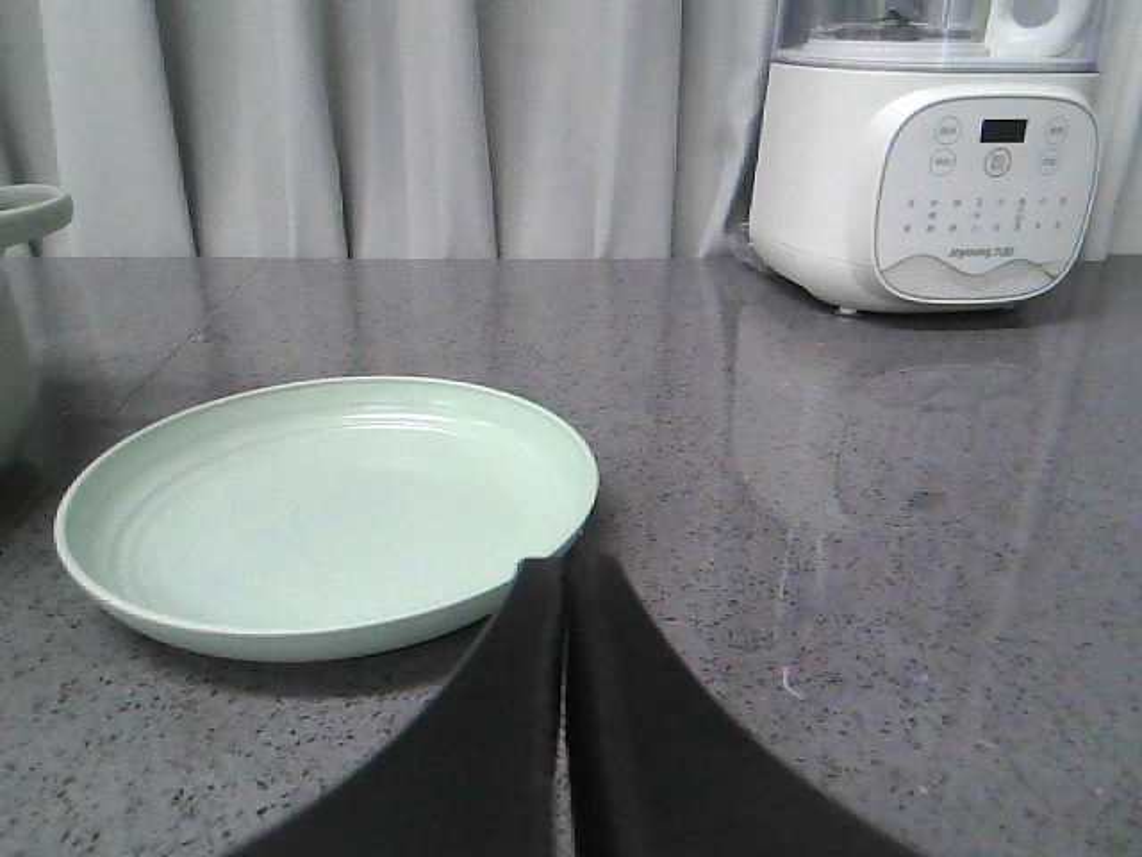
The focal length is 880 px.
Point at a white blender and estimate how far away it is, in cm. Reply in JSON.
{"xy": [930, 143], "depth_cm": 55.1}
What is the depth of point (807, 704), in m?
0.273
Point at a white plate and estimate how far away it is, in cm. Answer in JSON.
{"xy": [339, 516], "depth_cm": 35.2}
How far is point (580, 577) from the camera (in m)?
0.109
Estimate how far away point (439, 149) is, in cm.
73.5
